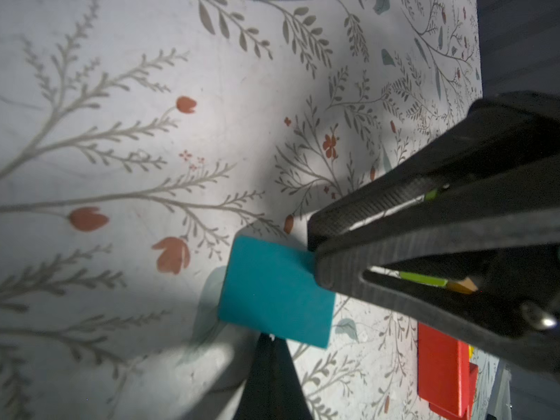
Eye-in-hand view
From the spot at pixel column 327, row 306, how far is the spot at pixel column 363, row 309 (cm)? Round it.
8 cm
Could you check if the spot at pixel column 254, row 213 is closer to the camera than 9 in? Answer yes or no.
yes
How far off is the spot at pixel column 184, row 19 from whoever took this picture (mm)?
79 mm
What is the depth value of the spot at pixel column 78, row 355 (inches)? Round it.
2 in
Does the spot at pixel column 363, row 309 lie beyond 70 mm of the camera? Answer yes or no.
yes
